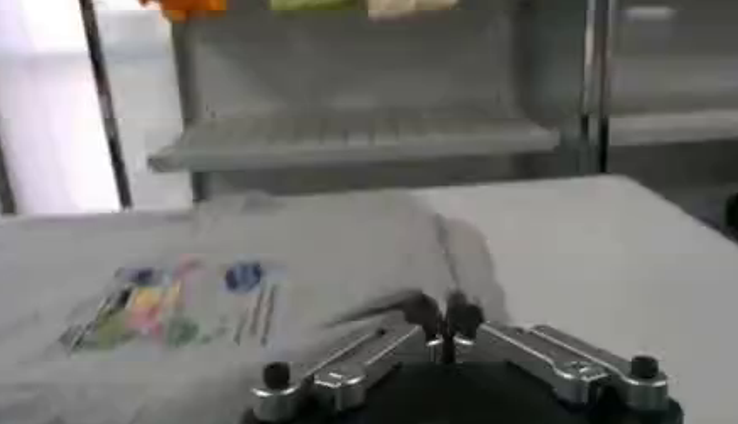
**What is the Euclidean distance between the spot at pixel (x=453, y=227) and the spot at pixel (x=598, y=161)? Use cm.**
71.0 cm

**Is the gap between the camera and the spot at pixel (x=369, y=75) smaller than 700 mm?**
no

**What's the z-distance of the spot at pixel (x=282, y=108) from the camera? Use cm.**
157.3 cm

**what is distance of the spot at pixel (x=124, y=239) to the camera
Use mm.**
607 mm

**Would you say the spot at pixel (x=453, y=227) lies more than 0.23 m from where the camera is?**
yes

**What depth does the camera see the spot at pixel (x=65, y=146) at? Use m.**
1.863 m

